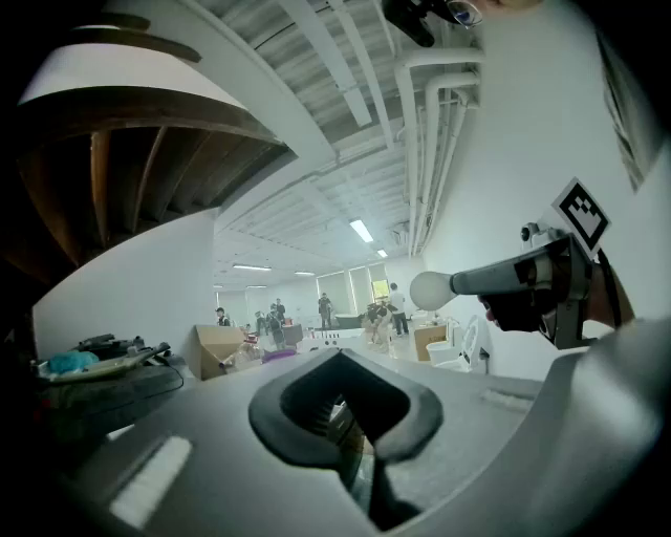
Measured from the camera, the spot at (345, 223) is 2.60 m away.
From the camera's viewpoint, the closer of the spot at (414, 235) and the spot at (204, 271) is the spot at (204, 271).
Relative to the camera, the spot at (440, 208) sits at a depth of 2.13 m.
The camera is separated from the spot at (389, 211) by 2.64 m.
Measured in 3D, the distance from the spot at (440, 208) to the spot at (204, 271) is 3.29 m.
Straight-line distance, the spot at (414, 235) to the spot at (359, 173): 2.08 m.
